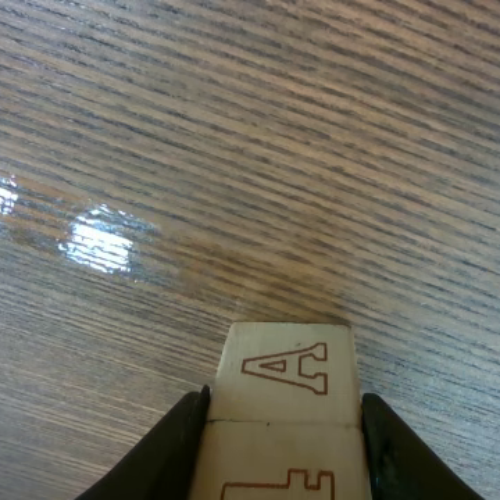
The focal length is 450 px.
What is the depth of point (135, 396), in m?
0.126
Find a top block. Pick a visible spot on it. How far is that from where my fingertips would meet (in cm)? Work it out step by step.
Where the fingertips would meet: pixel (281, 414), depth ≈ 9.5 cm
Top block: pixel (285, 382), depth ≈ 9.1 cm
Forward = object depth - fingertip depth = 9.1 - 9.5 = -0.4 cm
Right of the fingertips ≈ 0.1 cm
Down from the fingertips ≈ -0.8 cm
Straight-line distance = √(forward² + right² + down²) = √((-0.4)² + 0.1² + (-0.8)²) = 0.9 cm
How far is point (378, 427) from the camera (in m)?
0.077
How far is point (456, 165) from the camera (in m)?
0.088
